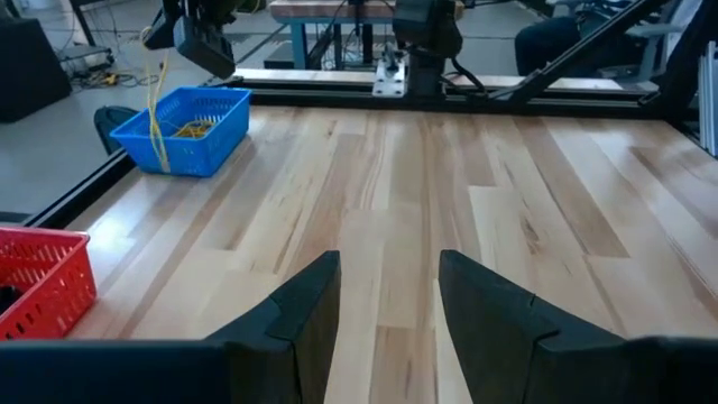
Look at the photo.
Approach-axis distance from fingertips to the red basket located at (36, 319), please.
0.097 meters ahead.
to point at the red basket how must the gripper move in left right and up down
I'd say 0.222 meters to the left and 0.094 meters down.
